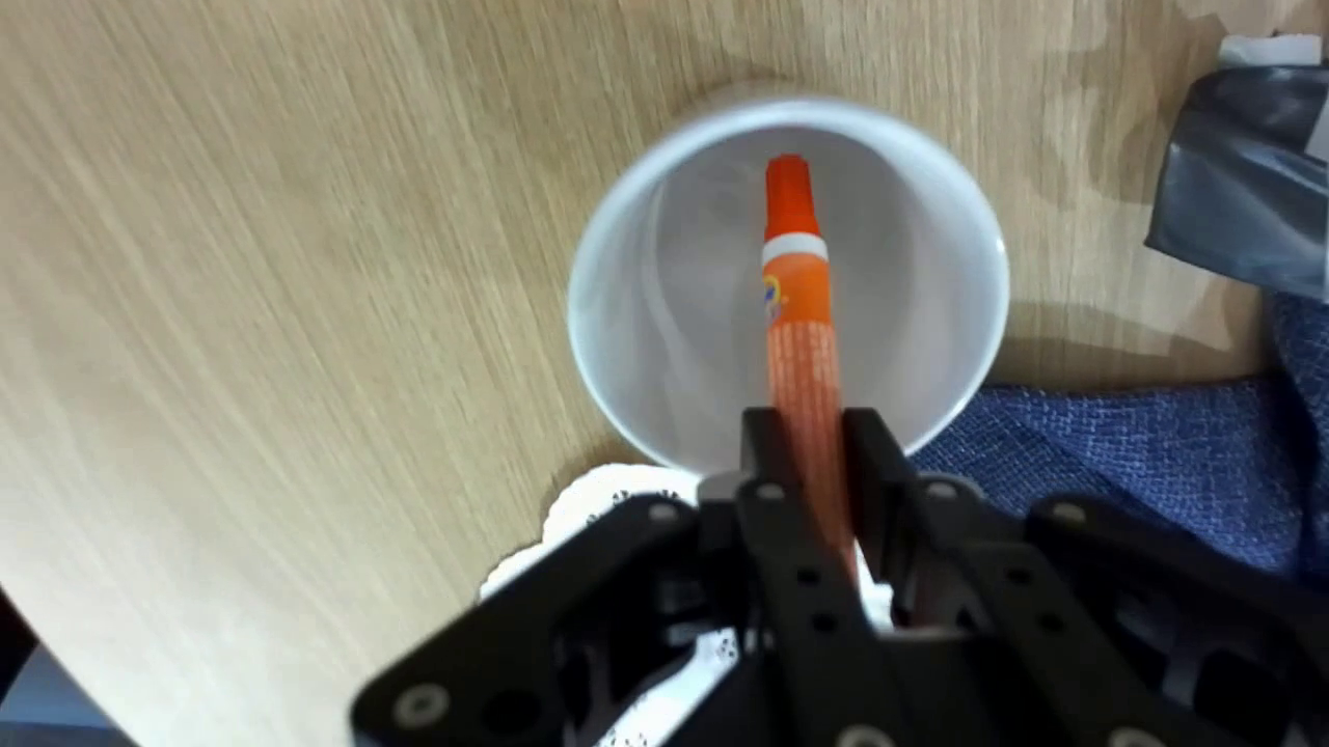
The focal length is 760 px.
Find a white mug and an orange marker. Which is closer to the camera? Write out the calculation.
White mug: at (667, 320), depth ≈ 21.8 cm
Orange marker: at (801, 354), depth ≈ 16.6 cm
Comparison: 16.6 < 21.8
Answer: orange marker
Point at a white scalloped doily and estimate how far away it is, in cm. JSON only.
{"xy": [634, 475], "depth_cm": 28.9}
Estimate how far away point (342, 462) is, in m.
0.30
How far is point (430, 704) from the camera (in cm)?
8.3
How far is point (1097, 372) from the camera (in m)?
0.27
